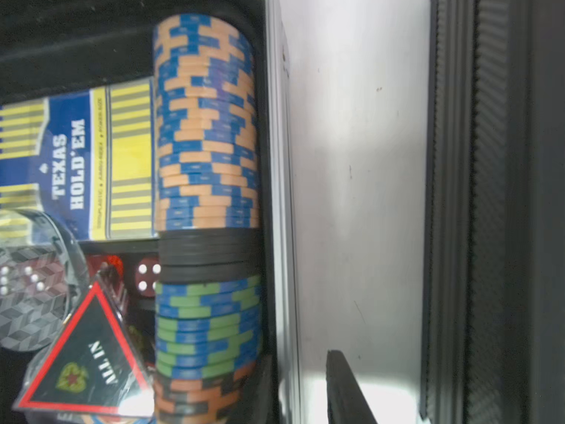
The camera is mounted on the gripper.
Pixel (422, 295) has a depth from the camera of 0.11 m.
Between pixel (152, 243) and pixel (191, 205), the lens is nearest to pixel (191, 205).
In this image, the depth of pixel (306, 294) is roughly 0.12 m.
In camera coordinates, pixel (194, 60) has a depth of 0.08 m.
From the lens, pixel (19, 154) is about 0.11 m away.
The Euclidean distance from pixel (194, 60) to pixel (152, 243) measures 0.07 m.
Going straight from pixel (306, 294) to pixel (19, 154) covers 0.14 m.
